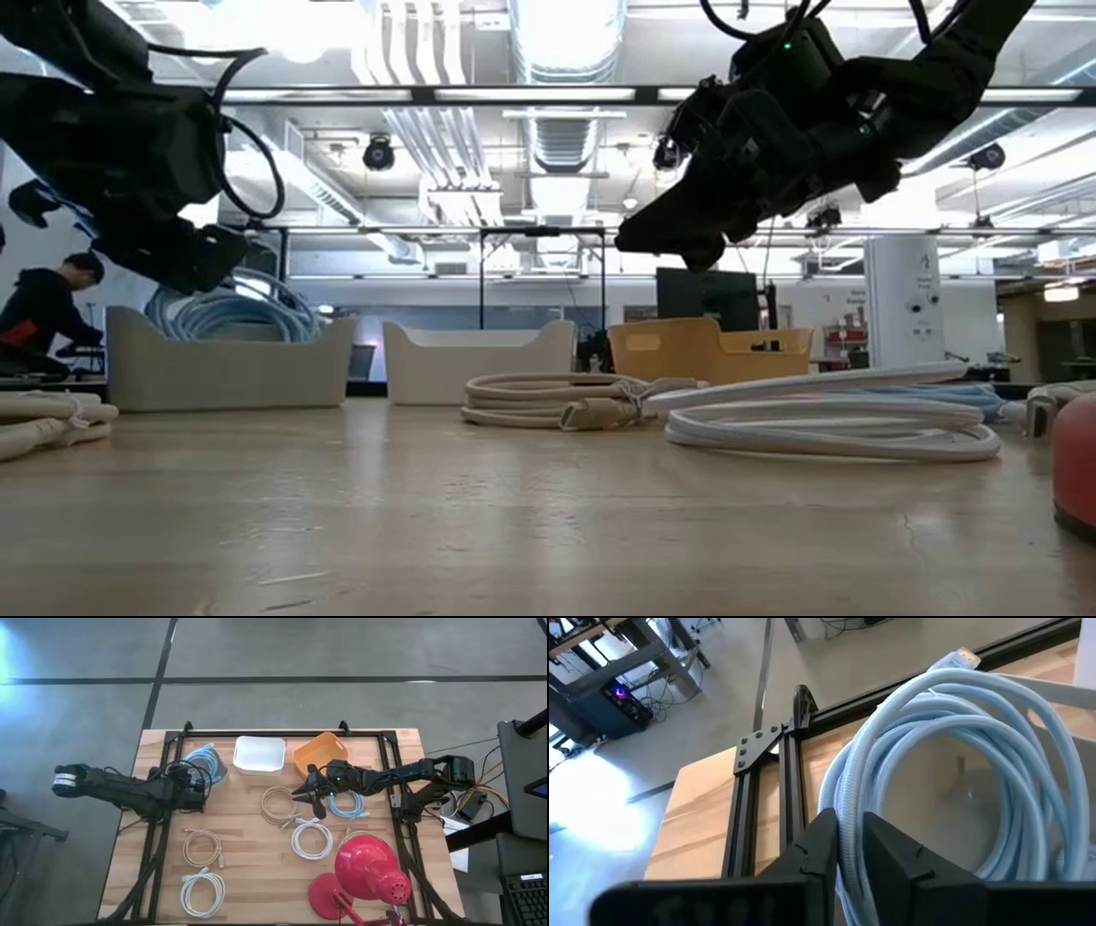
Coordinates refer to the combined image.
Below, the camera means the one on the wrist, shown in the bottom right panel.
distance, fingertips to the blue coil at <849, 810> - 0.6 centimetres.
